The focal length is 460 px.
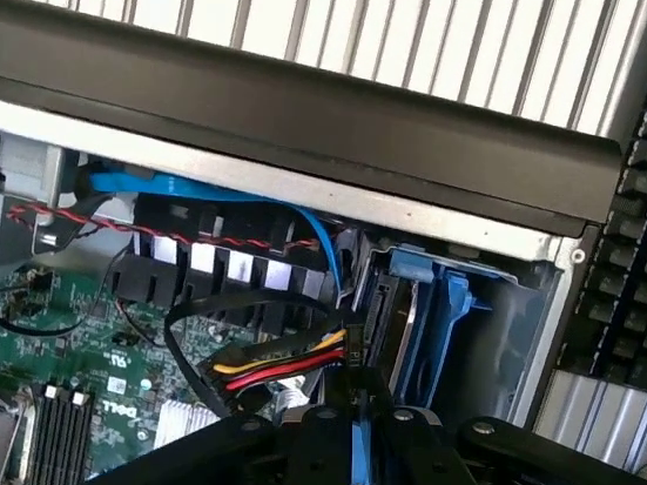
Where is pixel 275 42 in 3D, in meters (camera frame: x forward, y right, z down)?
(0.329, -0.034, -0.142)

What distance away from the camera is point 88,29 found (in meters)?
0.163

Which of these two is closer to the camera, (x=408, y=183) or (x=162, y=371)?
(x=408, y=183)

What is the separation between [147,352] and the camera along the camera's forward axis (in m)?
0.336

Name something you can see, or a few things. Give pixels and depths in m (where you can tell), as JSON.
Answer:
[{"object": "disk", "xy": [357, 466]}, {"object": "carriers", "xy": [450, 318], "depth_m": 0.206}]

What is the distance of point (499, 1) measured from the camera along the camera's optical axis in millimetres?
318

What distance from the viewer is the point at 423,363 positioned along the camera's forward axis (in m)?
0.229

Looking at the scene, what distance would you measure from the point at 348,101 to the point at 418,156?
0.101 feet

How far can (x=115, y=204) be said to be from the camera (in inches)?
9.47

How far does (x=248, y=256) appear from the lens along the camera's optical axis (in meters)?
0.239

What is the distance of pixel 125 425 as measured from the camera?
0.344 meters

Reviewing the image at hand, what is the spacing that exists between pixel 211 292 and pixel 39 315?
174 mm

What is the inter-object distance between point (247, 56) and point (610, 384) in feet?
1.154

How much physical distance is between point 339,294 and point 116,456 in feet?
0.821

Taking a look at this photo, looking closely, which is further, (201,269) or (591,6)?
(591,6)

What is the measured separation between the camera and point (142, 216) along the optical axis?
0.238 m

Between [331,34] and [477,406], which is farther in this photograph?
[331,34]

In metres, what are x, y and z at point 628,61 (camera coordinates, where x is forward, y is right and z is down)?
(0.316, 0.208, -0.123)
